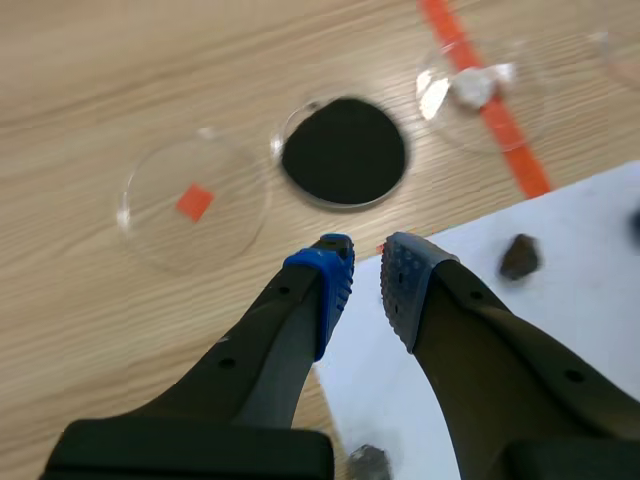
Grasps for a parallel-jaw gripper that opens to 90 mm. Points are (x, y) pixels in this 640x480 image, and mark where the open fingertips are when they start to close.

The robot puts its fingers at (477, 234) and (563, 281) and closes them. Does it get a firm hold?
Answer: Yes

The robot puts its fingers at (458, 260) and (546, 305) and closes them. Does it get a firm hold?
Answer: No

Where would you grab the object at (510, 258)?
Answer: [[488, 243], [549, 277]]

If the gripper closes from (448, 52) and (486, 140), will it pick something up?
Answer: Yes

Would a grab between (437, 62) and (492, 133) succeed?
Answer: Yes

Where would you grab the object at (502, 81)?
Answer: [[466, 61], [499, 119]]

